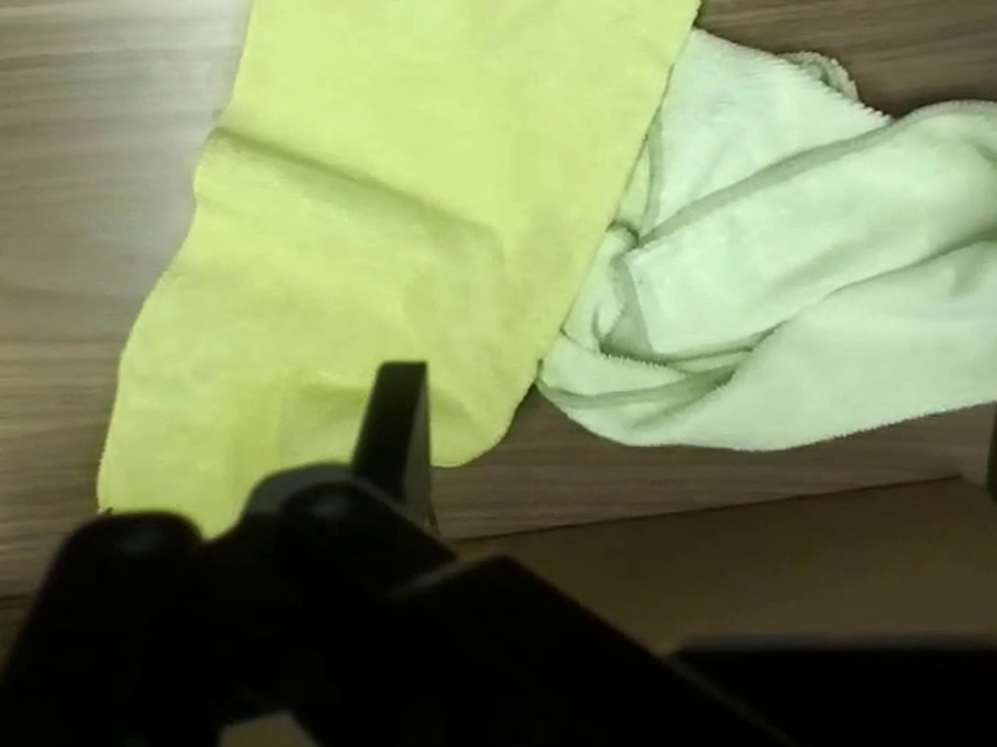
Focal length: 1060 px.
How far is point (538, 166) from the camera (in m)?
0.41
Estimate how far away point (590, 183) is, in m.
0.41
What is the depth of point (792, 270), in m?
0.42
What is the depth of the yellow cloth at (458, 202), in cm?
41.8
